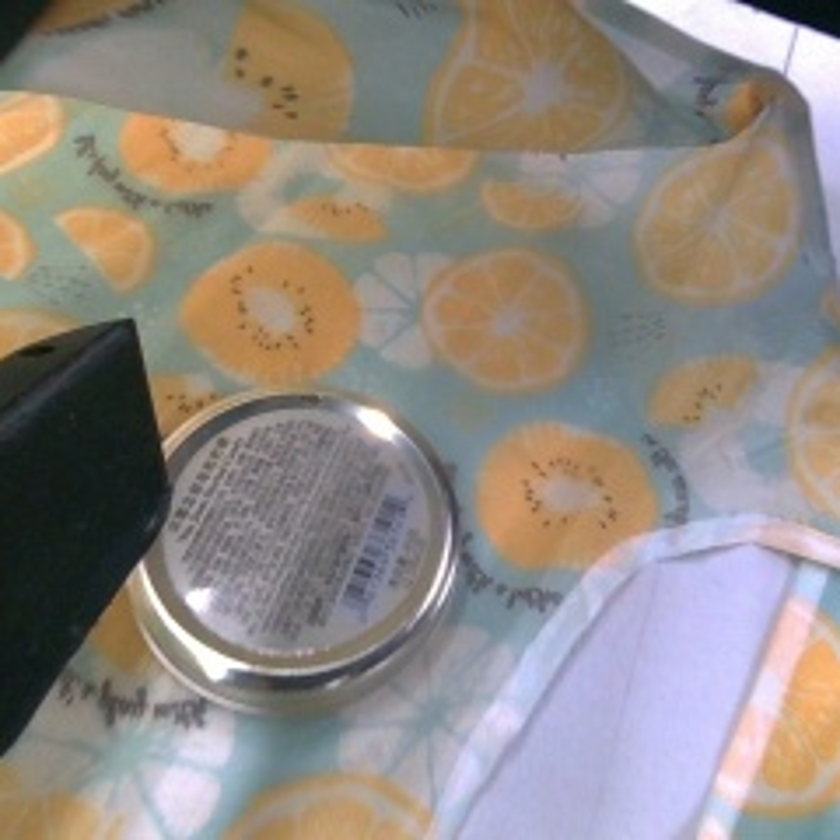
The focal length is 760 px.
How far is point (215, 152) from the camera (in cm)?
23.5
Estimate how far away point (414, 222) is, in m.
0.235
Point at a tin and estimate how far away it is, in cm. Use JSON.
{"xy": [295, 575], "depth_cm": 15.2}
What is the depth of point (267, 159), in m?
0.238
